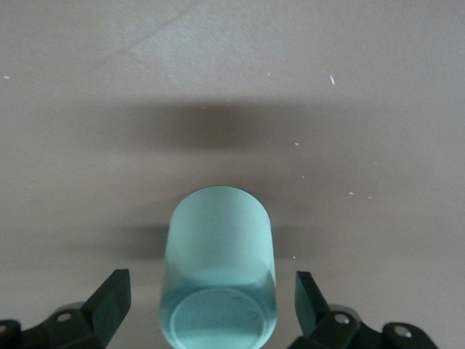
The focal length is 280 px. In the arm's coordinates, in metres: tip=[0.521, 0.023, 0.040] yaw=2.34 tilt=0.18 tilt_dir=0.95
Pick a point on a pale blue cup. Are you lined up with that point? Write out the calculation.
Pale blue cup: pixel (219, 305)
Going straight down, the gripper lands at: (215, 278)
Offset right in the image ≈ 0.002 m
Offset up in the image ≈ 0.016 m (measured parallel to the ground, though from here the point appears below the landing spot)
Image right, in the arm's axes = (cos(yaw), sin(yaw)) = (cos(2.34), sin(2.34)) = (-0.696, 0.718)
Image up, in the arm's axes = (-sin(yaw), cos(yaw)) = (-0.718, -0.696)
Move = offset right × image right + offset up × image up = 0.002 × (-0.696, 0.718) + 0.016 × (-0.718, -0.696) = (-0.013, -0.010) m
Goal = tip + move = (0.521, 0.023) + (-0.013, -0.010) = (0.508, 0.013) m
Length of the move = √((-0.013)² + (-0.010)²) = 0.016 m
Lined up (within 0.02 m)? 0.016 < 0.02, so yes
